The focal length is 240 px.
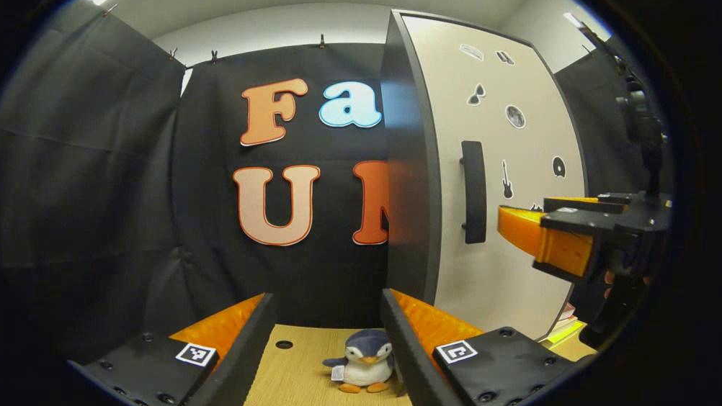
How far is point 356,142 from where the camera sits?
28.97 inches

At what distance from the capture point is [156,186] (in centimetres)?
57.8

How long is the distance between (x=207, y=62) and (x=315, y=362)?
1454mm

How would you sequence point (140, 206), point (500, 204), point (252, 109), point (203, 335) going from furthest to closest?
point (252, 109), point (140, 206), point (500, 204), point (203, 335)

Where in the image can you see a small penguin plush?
[362,361]

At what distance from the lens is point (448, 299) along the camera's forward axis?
28.6 cm

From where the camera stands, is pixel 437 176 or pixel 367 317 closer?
pixel 437 176

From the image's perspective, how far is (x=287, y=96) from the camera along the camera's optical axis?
746 mm

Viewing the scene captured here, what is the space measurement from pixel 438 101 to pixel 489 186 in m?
0.15

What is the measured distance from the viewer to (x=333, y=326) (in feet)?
2.37

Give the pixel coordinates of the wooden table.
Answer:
(290, 397)

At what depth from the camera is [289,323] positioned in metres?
0.72

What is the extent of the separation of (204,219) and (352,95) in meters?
0.76

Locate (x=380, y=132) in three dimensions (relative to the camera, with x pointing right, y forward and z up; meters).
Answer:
(0.070, 0.743, 0.267)

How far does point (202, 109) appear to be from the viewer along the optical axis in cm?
71.1

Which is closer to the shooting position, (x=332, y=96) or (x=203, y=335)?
(x=203, y=335)

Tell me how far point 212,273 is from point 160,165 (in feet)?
1.66

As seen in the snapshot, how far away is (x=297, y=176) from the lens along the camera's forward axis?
0.71 meters

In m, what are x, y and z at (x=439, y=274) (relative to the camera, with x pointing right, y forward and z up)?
(0.108, 0.285, -0.109)

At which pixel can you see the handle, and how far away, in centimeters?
(475,191), 25.7 centimeters
